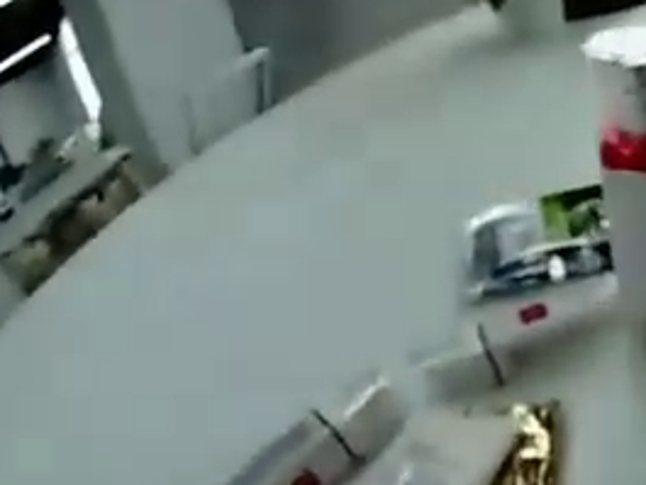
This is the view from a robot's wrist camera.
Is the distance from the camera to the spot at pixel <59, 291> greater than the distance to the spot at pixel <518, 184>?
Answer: Yes
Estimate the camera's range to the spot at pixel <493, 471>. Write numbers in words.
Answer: Two hundred one millimetres
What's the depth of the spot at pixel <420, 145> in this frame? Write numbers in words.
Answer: Six hundred one millimetres
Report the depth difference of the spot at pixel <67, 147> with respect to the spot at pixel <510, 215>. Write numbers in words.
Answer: Three thousand seven hundred nine millimetres
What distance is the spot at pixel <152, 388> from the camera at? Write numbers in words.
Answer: Four hundred ten millimetres
